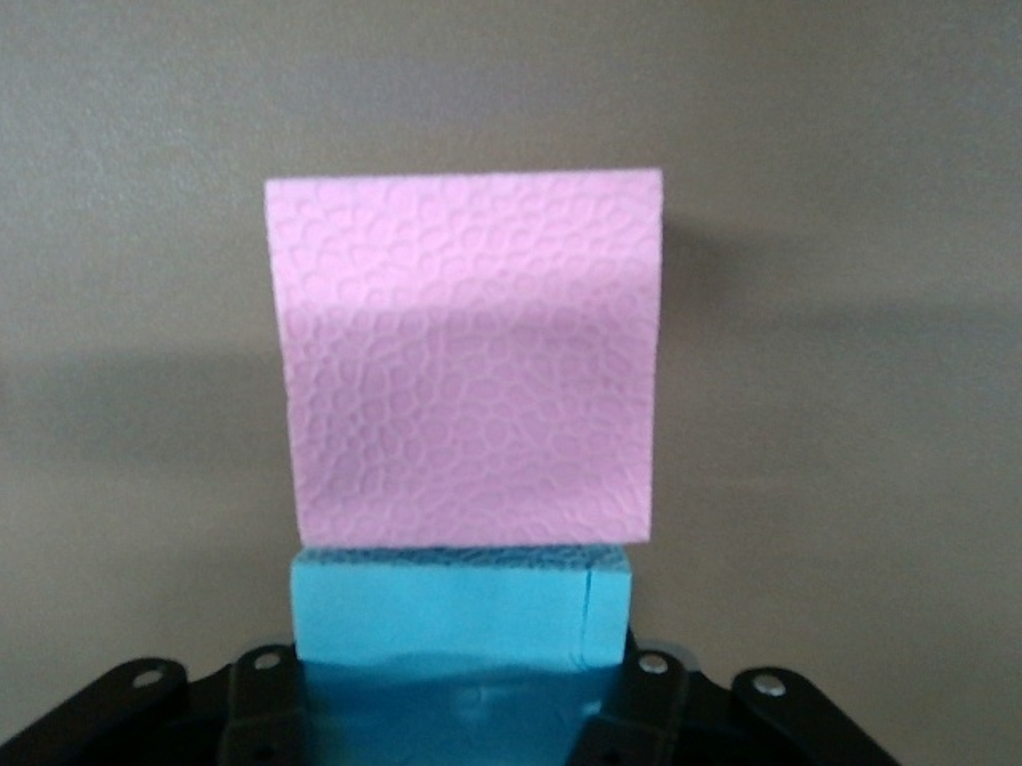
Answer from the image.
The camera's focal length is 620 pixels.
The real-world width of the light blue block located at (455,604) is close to 2.2 cm.
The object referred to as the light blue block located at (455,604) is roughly 5.8 cm long.
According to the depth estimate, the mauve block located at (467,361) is 9.4 cm from the camera.
